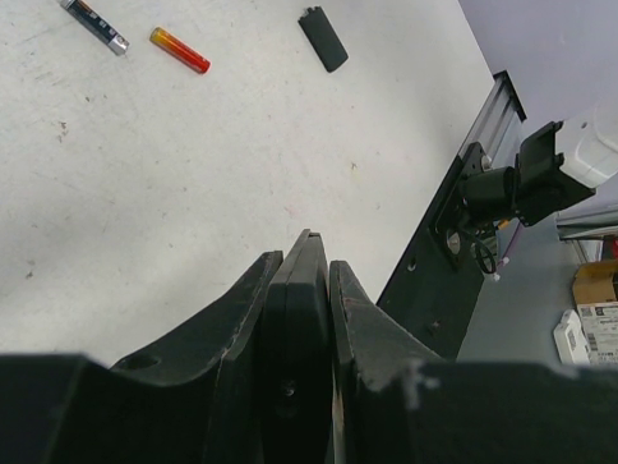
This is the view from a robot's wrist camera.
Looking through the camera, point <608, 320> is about 83 centimetres away.
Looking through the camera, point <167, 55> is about 34 centimetres away.
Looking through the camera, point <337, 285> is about 12 centimetres away.
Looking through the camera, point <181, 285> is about 32 centimetres away.
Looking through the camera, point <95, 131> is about 30 centimetres away.
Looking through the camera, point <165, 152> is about 33 centimetres away.
